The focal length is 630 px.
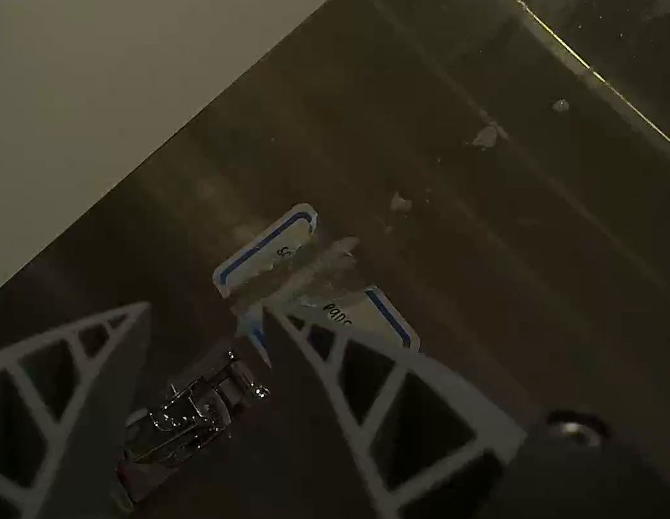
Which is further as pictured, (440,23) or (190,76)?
(190,76)

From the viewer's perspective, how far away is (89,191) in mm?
386

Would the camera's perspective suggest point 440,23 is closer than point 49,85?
Yes

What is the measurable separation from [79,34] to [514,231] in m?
0.337

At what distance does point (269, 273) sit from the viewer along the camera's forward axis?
0.971 feet

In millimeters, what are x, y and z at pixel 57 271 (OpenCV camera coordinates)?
(-145, 10, 318)

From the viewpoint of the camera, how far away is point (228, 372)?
28.8 centimetres

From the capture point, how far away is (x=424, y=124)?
0.985 feet

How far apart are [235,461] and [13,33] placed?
0.371 metres

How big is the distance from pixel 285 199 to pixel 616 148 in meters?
0.149

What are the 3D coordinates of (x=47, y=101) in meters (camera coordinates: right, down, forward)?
(-0.202, -0.109, 0.411)

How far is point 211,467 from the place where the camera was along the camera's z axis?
0.915ft

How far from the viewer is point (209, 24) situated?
40.2 cm

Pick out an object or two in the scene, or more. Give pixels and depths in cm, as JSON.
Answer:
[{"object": "panel", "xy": [643, 177], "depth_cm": 27.6}]

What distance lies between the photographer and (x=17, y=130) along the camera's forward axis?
0.410m

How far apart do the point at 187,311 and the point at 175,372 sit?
2.8 cm

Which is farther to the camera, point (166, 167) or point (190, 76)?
point (190, 76)

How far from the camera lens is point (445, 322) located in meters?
0.276
